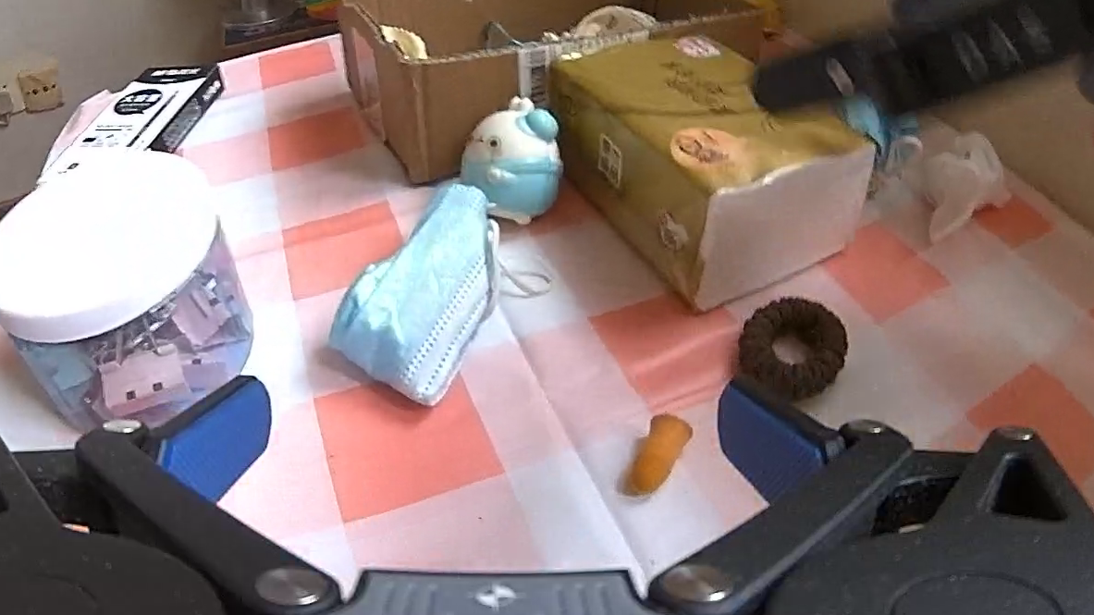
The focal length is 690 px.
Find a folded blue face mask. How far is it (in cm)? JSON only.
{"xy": [420, 302], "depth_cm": 24.6}
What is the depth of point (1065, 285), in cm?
25.7
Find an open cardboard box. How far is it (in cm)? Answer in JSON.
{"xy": [466, 80], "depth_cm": 32.3}
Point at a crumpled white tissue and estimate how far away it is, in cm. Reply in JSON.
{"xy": [965, 178], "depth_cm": 27.3}
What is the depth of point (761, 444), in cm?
11.6
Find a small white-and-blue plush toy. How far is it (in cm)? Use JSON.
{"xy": [514, 164], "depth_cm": 29.9}
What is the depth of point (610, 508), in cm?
20.2
